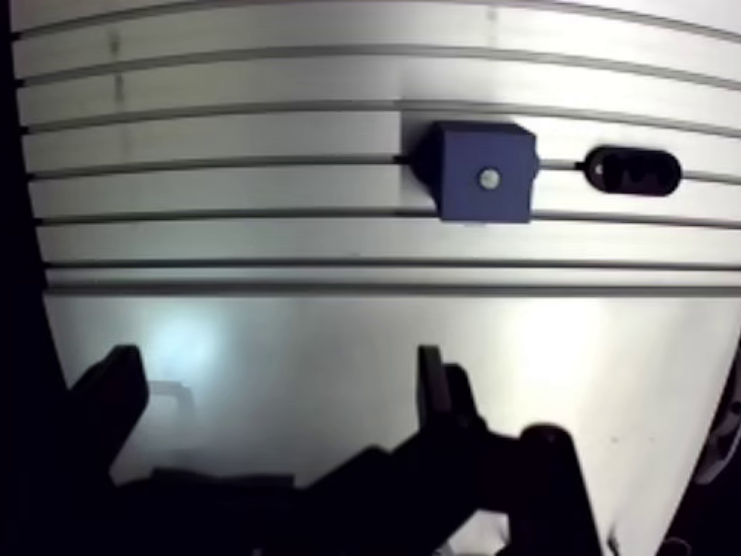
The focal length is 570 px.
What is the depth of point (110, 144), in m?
0.49
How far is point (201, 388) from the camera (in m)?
0.59
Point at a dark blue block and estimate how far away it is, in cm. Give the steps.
Position in the image: (475, 163)
Edges: (473, 221), (475, 123)
Apparent size = sqrt((475 - 473)^2 + (221 - 123)^2) = 98 px
Physical size: about 7.9 cm
Distance from the camera = focal length * physical size / apparent size = 570 * 7.9 / 98 = 45.9 cm
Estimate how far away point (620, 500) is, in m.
0.67
